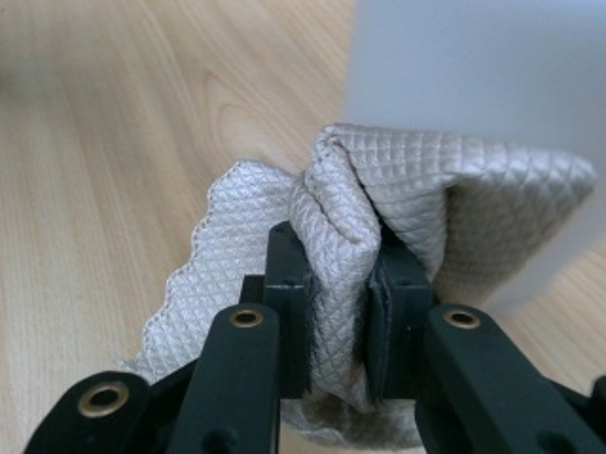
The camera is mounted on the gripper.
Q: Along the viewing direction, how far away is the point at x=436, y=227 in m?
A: 0.084 metres or so.
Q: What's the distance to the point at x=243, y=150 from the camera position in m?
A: Depth: 0.199 metres.
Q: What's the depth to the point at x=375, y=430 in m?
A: Estimated at 0.090 metres.
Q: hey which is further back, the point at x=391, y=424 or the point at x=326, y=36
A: Looks like the point at x=326, y=36.
